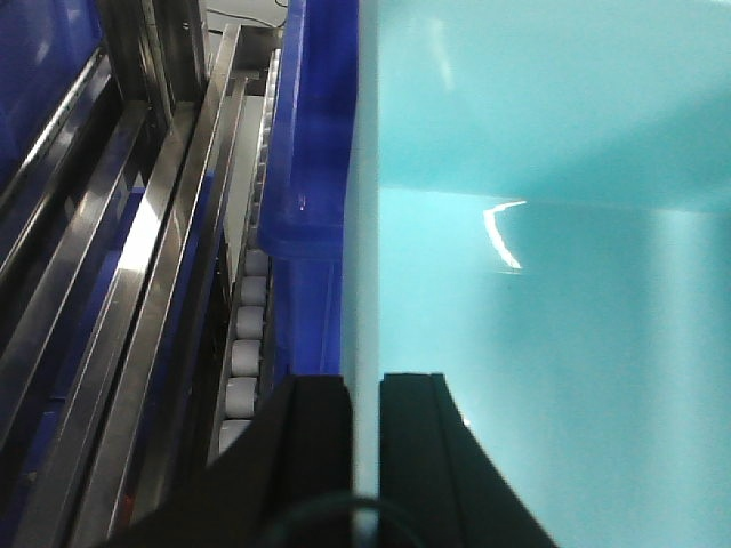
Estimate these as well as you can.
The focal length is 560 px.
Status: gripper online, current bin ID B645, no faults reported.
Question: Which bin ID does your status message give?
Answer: B645

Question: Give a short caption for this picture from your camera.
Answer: Turquoise container beside metal rails and rollers

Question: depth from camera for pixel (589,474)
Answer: Roughly 21.4 centimetres.

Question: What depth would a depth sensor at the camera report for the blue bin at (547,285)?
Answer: Around 23.5 centimetres.

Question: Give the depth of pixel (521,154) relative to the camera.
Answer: 24.7 centimetres, roughly.

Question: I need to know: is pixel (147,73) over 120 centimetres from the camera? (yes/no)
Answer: No

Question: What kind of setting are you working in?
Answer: It looks like an industrial storage or conveyor area with metal rails and small rollers.

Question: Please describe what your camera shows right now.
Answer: A smooth turquoise container fills the right side, with dark gripper parts at the bottom and shiny metal rails, pale rollers and dark blue plastic containers on the left.

